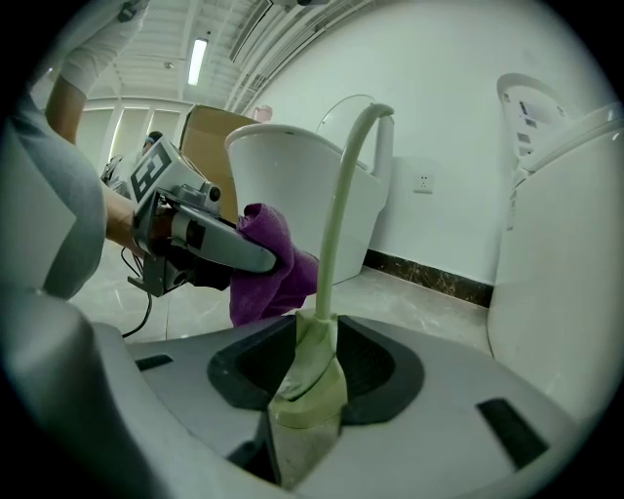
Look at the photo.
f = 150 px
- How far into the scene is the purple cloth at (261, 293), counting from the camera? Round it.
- approximately 5 inches
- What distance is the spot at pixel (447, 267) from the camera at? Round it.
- approximately 19 inches
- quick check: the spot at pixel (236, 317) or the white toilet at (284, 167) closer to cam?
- the spot at pixel (236, 317)
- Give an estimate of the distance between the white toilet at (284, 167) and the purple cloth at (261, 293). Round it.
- approximately 11 inches
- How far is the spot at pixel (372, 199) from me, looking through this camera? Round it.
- approximately 20 inches
